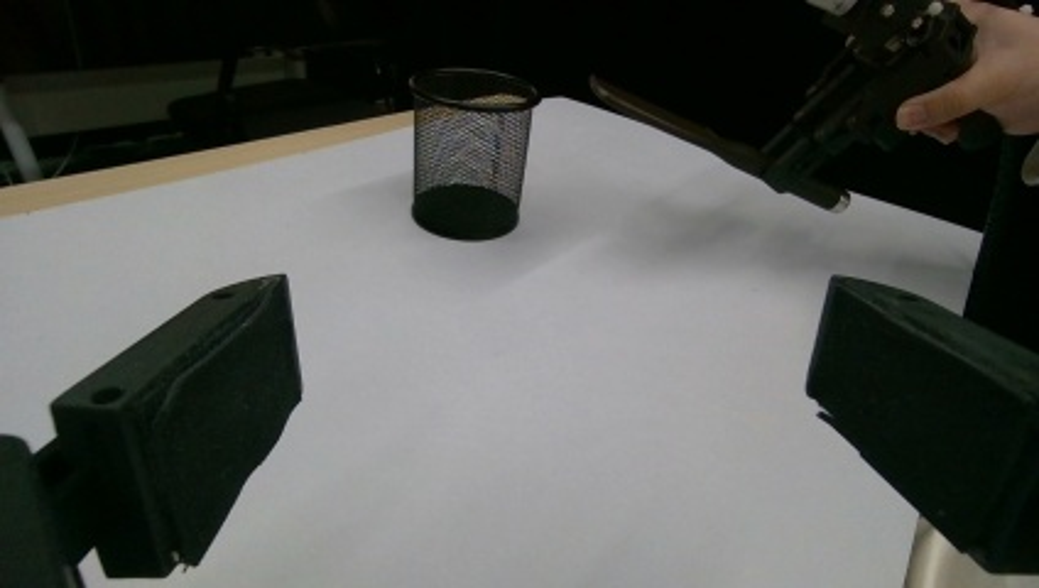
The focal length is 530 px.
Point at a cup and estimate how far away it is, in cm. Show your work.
Pixel: (479, 202)
Edge pixels: (474, 69), (474, 238)
Size in the image = 238 - 69 = 169 px
Real size: about 12.7 cm
Distance from the camera = focal length * real size / size in the image = 530 * 12.7 / 169 = 39.8 cm
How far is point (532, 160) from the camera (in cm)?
53.2
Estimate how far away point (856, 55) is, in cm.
35.3
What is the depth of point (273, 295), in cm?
8.2
